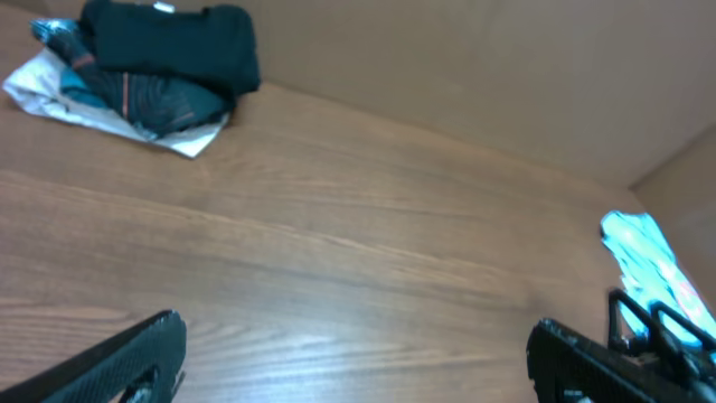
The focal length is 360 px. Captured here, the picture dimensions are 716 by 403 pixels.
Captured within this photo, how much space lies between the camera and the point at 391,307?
0.544 m

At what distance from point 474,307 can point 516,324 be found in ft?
0.259

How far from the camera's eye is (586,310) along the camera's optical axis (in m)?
0.682

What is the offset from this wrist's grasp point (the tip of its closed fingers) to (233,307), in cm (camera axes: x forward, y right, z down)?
(36.9, -16.0, 10.1)

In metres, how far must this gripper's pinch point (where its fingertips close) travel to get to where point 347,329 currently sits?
0.427

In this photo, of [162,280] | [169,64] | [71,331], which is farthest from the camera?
[169,64]

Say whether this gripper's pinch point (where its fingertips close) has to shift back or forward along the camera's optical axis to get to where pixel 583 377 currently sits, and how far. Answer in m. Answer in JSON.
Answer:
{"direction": "back", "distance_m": 0.022}

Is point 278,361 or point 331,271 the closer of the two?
point 278,361

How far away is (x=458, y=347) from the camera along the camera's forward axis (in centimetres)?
53.9

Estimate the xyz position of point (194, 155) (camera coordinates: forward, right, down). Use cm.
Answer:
(58.0, -26.4, -7.6)

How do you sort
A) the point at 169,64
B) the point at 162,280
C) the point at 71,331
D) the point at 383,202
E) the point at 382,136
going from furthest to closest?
the point at 382,136, the point at 383,202, the point at 169,64, the point at 162,280, the point at 71,331

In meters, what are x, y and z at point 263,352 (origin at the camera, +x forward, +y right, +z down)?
(0.444, -0.117, 0.183)

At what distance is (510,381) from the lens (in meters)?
0.535

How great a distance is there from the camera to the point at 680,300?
77.9cm

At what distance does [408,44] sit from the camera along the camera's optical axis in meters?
0.726

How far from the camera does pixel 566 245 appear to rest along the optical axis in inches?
30.98

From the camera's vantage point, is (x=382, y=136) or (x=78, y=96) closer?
(x=78, y=96)

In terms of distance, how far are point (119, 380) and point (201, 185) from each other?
0.536 m

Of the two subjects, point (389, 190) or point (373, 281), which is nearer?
point (373, 281)

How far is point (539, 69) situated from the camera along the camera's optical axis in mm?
771

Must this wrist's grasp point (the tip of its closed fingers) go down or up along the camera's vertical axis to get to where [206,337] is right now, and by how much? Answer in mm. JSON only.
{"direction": "down", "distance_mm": 128}

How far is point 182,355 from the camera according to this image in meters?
0.095

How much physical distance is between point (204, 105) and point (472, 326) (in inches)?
21.37

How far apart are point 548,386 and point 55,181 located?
0.610 meters

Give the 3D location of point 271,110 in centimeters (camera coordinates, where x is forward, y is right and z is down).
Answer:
(73.4, -17.8, -18.6)

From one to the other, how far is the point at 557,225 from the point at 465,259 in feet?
1.009

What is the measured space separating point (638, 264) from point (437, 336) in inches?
23.14
